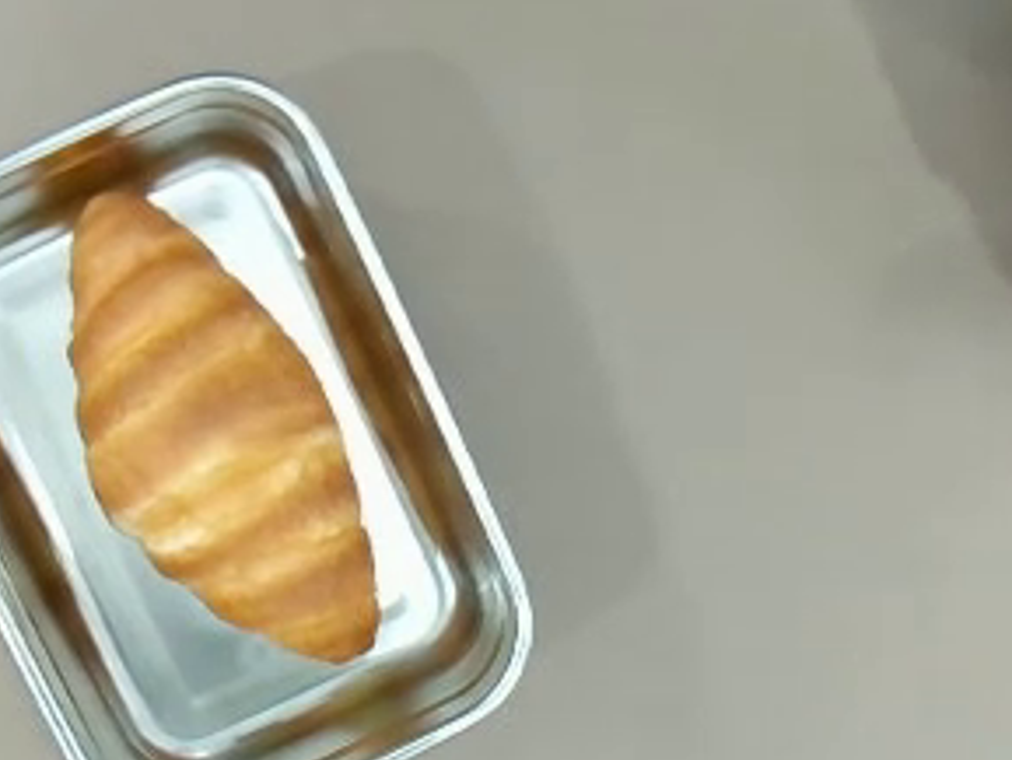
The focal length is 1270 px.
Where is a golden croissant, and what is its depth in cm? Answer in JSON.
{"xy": [208, 429], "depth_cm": 32.9}
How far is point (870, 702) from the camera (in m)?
0.401
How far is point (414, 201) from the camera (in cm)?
37.2
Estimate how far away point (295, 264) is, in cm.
36.8
